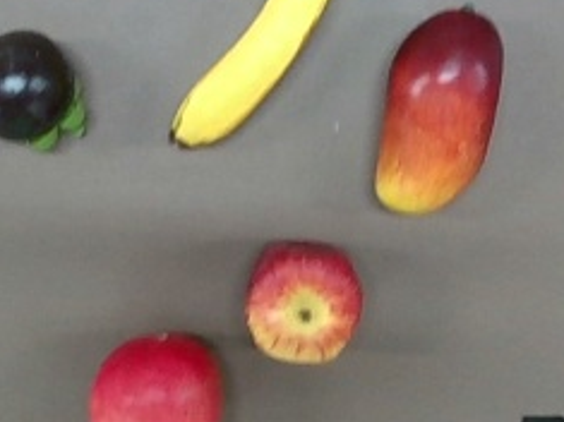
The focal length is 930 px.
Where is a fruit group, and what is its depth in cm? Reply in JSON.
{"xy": [154, 396], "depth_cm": 50.6}
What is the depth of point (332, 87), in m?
0.560
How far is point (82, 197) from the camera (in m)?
0.561
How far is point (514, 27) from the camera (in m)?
0.559
